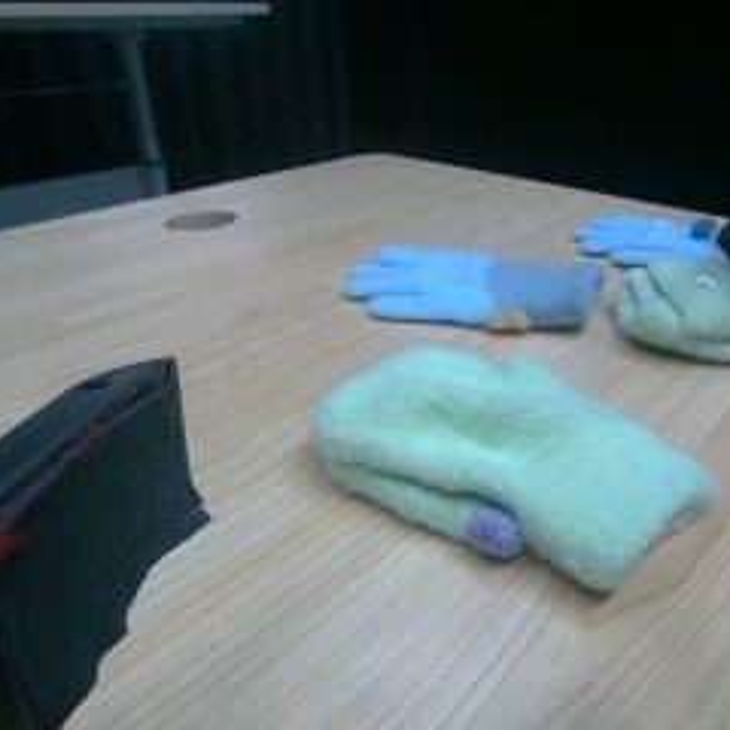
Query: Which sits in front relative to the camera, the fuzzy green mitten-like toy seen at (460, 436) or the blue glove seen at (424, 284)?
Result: the fuzzy green mitten-like toy
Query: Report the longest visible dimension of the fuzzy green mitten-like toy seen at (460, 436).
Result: 10.4 cm
